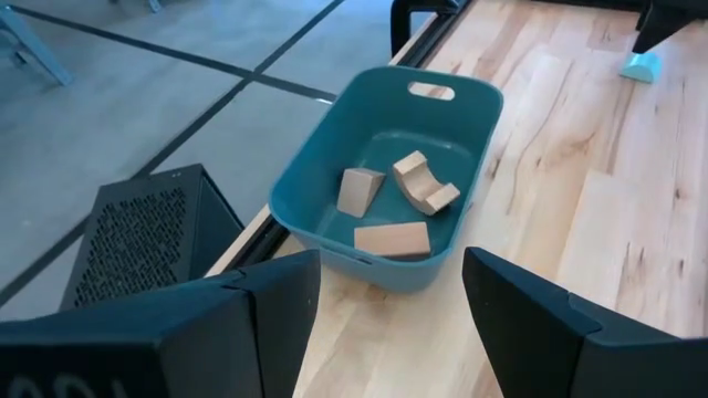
Are the gripper fingertips closer than 0.12 m to the teal tub near column 381, row 166?

no

